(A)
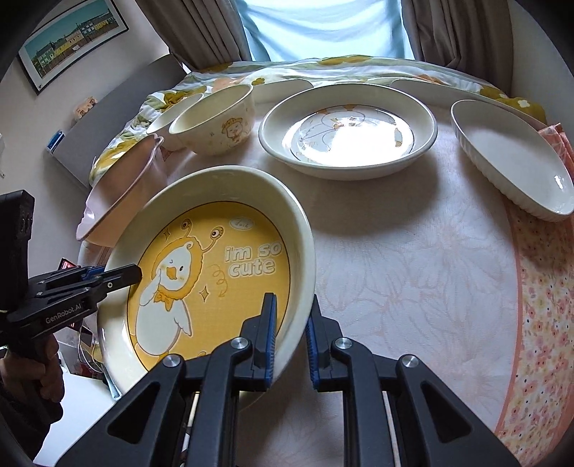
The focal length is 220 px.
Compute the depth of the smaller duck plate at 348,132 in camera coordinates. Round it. around 0.21 metres
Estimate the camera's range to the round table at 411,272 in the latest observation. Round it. around 0.12 metres
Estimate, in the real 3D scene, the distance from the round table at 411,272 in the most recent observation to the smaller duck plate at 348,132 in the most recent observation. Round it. around 0.16 metres
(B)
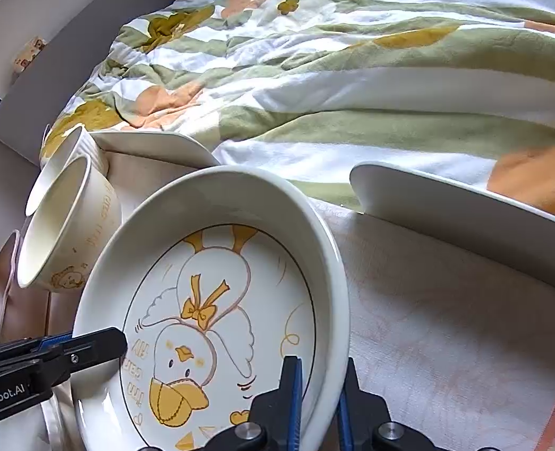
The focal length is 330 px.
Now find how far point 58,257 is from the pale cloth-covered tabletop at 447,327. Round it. around 0.23 metres
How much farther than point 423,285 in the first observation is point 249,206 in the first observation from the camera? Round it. around 0.06 metres
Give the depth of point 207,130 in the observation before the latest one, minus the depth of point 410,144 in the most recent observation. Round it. -0.18 metres
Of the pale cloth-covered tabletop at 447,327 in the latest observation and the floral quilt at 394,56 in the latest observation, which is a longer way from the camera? the floral quilt
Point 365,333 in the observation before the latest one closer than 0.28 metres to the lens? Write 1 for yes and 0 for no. 1
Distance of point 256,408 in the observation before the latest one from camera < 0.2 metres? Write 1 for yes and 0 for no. 1
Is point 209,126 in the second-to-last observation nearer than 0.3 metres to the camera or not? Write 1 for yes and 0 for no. 1
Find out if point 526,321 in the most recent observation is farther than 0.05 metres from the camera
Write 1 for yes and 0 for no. 1
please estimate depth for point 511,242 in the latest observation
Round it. around 0.09 metres
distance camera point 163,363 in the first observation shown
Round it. around 0.06 metres
